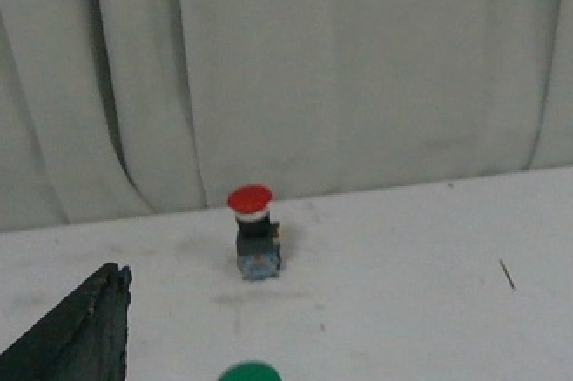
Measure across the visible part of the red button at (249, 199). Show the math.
Physical size ≈ 3.7 cm
Endpoints: (227, 199), (270, 199)
Size in the image = 270 - 227 = 43 px
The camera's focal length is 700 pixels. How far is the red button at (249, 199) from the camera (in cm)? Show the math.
Depth = focal length × physical size / size in the image = 700 × 3.7 / 43 = 60.2 cm
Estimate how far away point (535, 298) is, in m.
0.543
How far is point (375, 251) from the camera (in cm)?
62.0
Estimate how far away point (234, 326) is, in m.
0.546
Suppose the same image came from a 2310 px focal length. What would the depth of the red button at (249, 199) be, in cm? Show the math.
Depth = focal length × physical size / size in the image = 2310 × 3.7 / 43 = 198.8 cm
